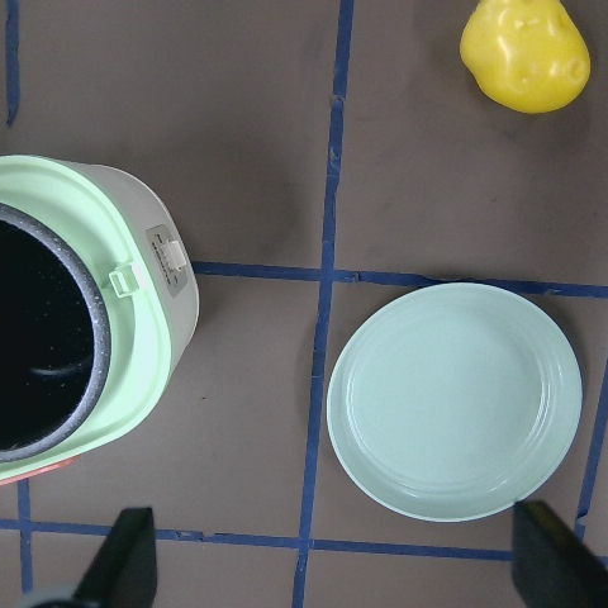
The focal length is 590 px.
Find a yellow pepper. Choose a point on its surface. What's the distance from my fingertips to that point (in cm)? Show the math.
Where the fingertips would meet: pixel (331, 520), depth ≈ 16.0 cm
Yellow pepper: pixel (525, 51), depth ≈ 39.0 cm
Forward = object depth − fingertip depth = 39.0 − 16.0 = 23.0 cm
Right of the fingertips ≈ 14.5 cm
Down from the fingertips ≈ -22.6 cm
Total distance = √(forward² + right² + down²) = √(23.0² + 14.5² + (-22.6)²) = 35.4 cm
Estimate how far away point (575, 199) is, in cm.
45.5
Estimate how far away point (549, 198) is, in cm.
45.6
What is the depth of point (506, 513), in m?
0.512
